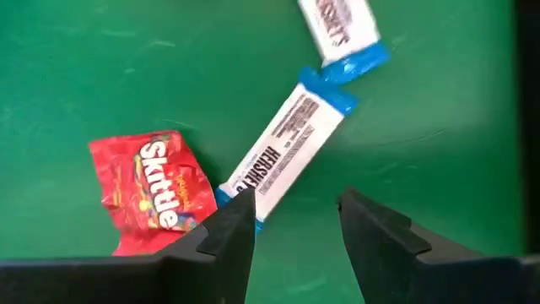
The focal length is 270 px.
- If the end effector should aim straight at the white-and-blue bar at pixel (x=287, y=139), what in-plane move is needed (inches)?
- left: 0.2 in, up: 0.5 in
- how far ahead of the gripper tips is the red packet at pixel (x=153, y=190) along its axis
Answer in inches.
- 1.4 in
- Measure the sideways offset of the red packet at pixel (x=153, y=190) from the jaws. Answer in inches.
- left: 3.0 in
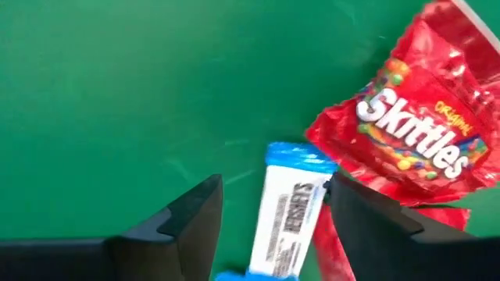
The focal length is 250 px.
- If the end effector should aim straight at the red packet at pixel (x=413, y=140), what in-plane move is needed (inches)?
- right: 2.0 in, up: 0.8 in
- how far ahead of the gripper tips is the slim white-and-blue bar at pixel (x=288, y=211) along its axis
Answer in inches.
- 0.3 in
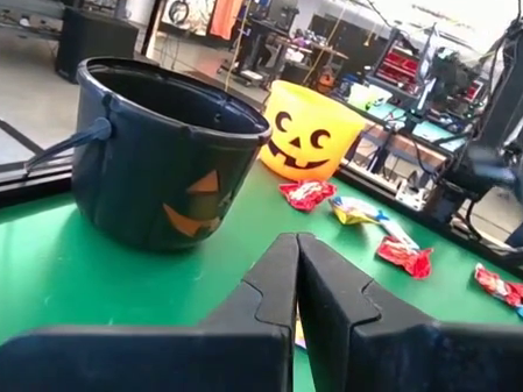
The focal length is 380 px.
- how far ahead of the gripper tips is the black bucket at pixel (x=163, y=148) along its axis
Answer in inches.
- 6.6 in
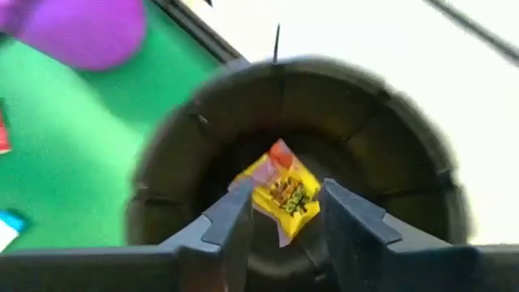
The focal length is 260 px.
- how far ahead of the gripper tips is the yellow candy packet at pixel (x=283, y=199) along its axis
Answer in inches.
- 4.7 in
